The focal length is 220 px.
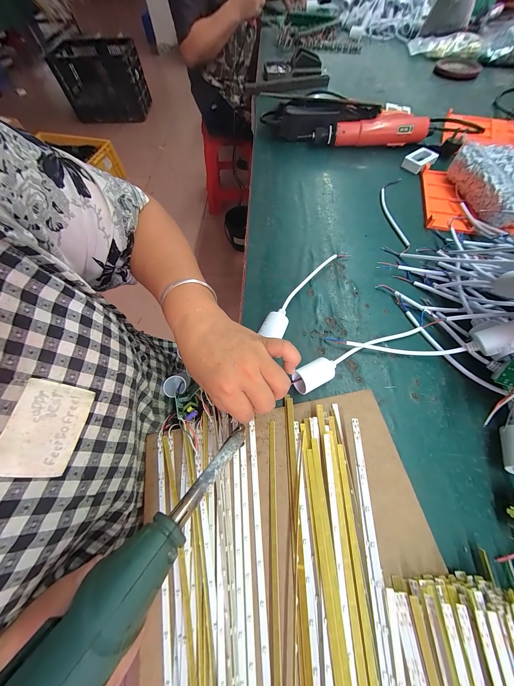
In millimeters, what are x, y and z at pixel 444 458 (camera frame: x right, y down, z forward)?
(197, 121, 227)

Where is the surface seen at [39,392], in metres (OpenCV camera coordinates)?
(-0.148, 0.034, 0.147)

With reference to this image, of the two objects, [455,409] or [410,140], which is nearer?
[455,409]

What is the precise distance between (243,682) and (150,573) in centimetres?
13.8

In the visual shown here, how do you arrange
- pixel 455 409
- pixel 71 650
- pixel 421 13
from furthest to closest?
pixel 421 13, pixel 455 409, pixel 71 650

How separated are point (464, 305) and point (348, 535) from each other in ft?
1.007

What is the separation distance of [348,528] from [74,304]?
30.3 centimetres

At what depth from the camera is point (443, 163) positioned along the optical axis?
45.6 cm

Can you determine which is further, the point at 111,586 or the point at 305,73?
the point at 305,73

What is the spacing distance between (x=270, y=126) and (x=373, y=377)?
58.5 centimetres

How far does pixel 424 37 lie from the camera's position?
68.0cm

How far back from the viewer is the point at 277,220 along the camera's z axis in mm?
381

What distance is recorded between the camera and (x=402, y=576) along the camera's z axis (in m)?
0.187

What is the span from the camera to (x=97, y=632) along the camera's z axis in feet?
0.342

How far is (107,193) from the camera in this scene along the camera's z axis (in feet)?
0.696

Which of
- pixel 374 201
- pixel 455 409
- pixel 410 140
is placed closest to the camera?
pixel 455 409

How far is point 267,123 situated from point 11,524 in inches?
28.49

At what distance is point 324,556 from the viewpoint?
185 millimetres

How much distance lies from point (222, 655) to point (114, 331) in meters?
0.271

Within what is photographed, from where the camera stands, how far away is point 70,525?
14.8 cm

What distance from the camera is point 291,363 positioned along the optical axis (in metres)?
0.203

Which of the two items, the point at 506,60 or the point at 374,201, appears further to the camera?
the point at 506,60

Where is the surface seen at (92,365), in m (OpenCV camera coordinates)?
(-0.131, 0.018, 0.172)
